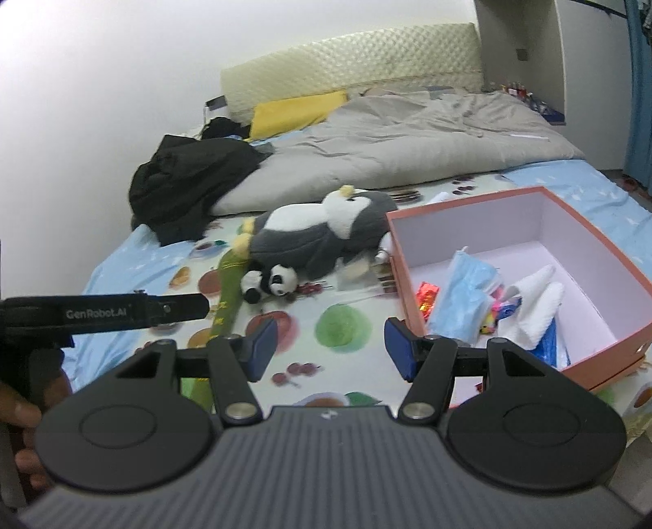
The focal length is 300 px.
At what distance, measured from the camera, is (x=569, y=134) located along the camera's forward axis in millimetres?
1392

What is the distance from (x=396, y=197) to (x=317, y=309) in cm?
38.8

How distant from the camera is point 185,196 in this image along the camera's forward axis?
842mm

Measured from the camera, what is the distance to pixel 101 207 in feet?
4.229

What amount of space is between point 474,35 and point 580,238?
1898 mm

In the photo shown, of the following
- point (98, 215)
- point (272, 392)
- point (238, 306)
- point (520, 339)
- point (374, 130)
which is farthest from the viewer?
point (98, 215)

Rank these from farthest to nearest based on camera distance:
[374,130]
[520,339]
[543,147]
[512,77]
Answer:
[512,77] → [374,130] → [543,147] → [520,339]

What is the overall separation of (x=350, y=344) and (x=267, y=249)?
0.230m

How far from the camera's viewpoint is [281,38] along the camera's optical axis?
1.709 m

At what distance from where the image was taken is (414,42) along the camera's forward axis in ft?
5.157

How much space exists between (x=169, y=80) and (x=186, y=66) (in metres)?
0.193

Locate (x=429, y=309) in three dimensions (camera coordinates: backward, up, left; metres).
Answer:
(-0.406, -0.082, -0.137)

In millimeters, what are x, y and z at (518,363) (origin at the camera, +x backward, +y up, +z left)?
(-71, -33, -54)

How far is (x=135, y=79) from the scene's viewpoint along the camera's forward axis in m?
1.485

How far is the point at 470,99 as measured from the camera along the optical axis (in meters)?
1.180

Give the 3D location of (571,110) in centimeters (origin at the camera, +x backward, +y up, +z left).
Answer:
(-129.6, 88.4, -150.3)

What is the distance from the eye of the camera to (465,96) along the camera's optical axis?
4.061 ft

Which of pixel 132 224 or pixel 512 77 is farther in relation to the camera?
pixel 512 77

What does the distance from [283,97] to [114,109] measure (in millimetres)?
1148

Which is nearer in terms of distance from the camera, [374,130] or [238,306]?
[238,306]

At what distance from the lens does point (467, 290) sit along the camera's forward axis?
399mm

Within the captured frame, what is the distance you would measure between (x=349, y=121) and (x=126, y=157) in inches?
54.11

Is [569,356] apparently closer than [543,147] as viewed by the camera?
Yes
